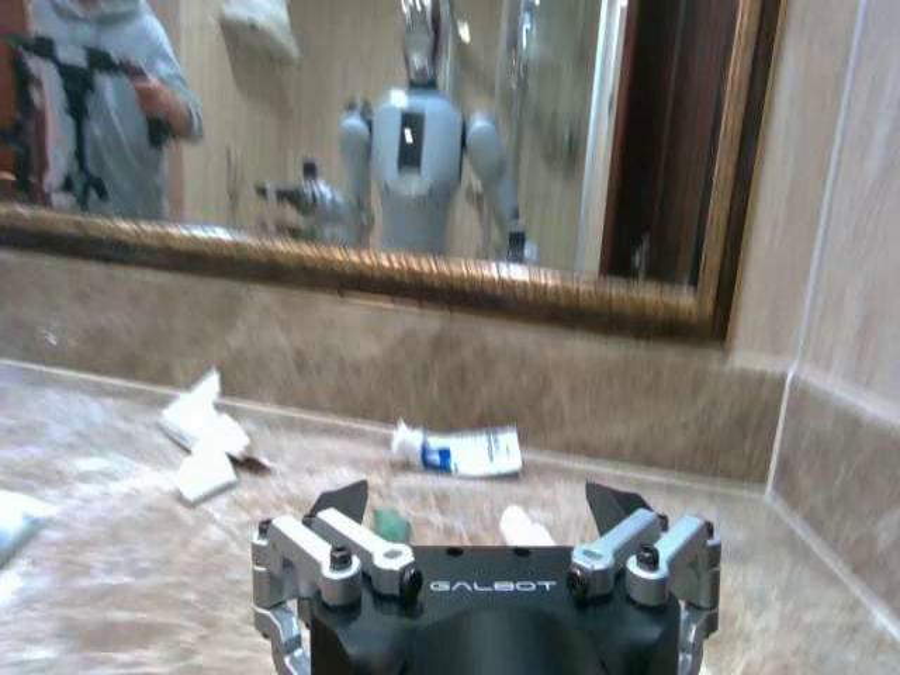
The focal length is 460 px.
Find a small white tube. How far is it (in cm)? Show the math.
Position in the image: (488, 450)
Endpoints: (391, 446), (519, 452)
Span in pixels = sqrt((519 - 391)^2 + (452 - 446)^2) = 128 px
Physical span: about 15.1 cm
Distance = focal length * physical span / span in pixels = 460 * 15.1 / 128 = 54.3 cm
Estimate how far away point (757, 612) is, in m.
0.385
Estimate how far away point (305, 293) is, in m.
0.612
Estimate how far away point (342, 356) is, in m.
0.612
